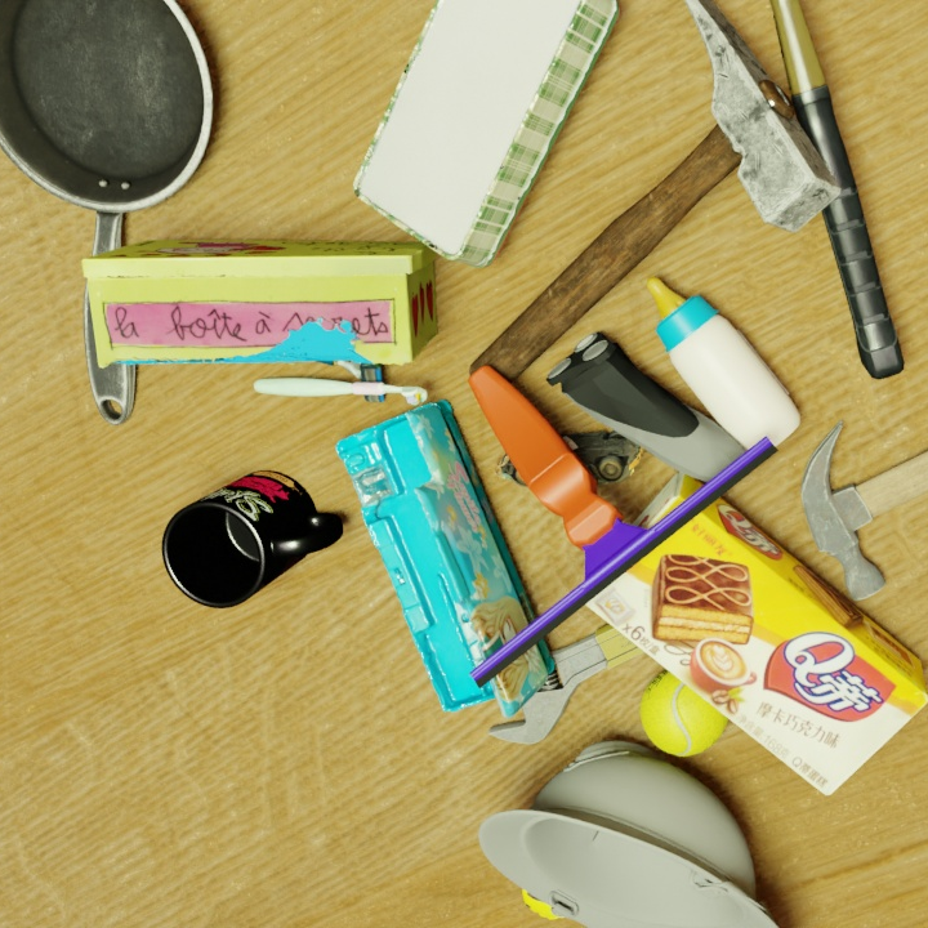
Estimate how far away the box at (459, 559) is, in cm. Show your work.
Opposite edges: (389, 419), (509, 717)
Real size ≈ 23.4 cm
Size in pixels = sqrt((509 - 389)^2 + (717 - 419)^2) = 321 px
Focal length ≈ 1180 px
Depth = focal length * real size / size in pixels = 1180 * 23.4 / 321 = 86.0 cm
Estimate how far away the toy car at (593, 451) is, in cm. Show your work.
Opposite edges: (499, 459), (641, 456)
Real size ≈ 10.5 cm
Size in pixels = sqrt((641 - 499)^2 + (459 - 456)^2) = 142 px
Depth = focal length * real size / size in pixels = 1180 * 10.5 / 142 = 87.3 cm
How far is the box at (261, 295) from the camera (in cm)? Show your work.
Opposite edges: (87, 304), (436, 300)
Real size ≈ 24.5 cm
Size in pixels = sqrt((436 - 87)^2 + (304 - 300)^2) = 349 px
Depth = focal length * real size / size in pixels = 1180 * 24.5 / 349 = 82.8 cm
